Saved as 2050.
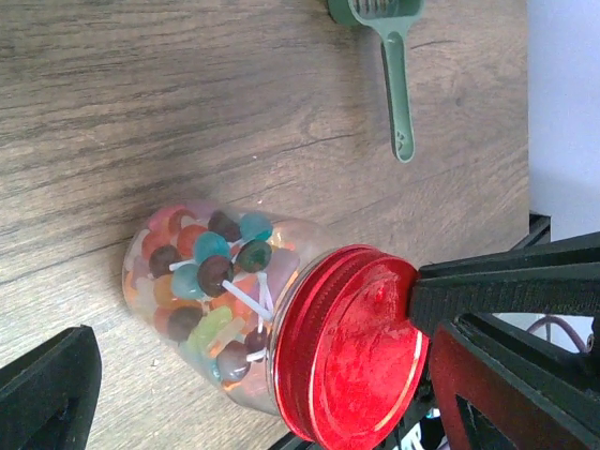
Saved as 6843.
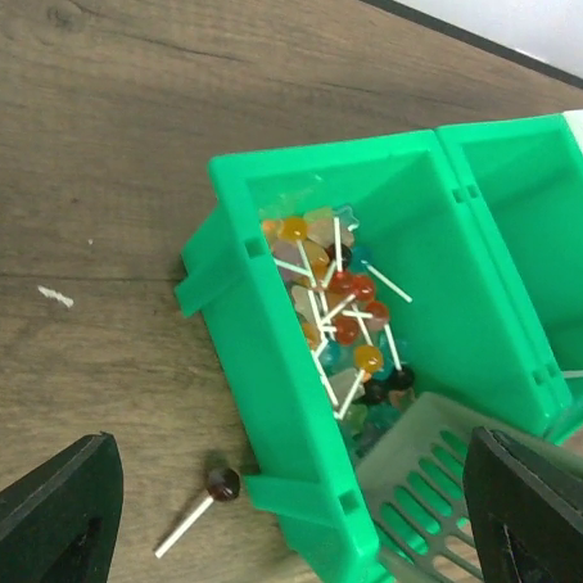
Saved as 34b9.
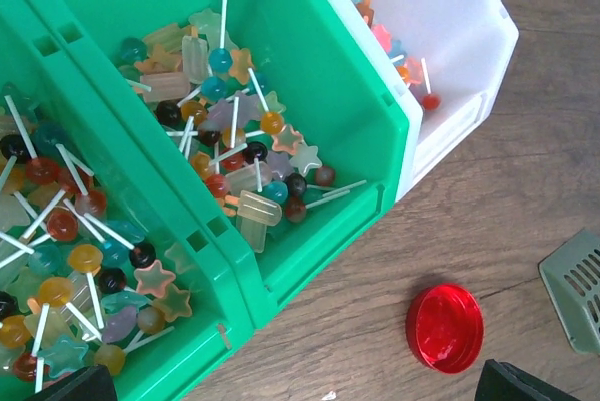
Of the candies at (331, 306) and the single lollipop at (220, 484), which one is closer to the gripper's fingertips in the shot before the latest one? single lollipop
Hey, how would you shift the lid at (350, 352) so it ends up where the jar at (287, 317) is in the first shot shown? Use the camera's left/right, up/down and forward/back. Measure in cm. 1.8 to the left, 1.0 up, 0.1 forward
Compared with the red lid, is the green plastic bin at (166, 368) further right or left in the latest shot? left
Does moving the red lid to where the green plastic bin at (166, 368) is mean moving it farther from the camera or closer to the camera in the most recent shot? closer
